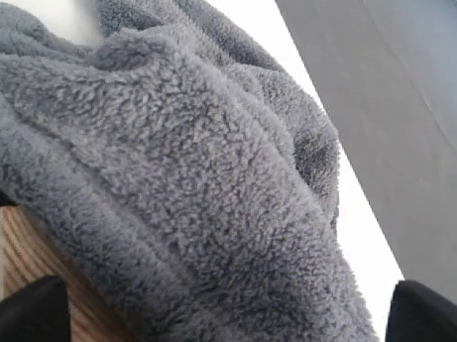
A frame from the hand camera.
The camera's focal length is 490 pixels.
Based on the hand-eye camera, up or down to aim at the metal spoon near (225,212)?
Can't see any metal spoon.
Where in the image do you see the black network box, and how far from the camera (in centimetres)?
Not found.
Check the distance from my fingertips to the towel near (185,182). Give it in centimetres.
4.7 cm.
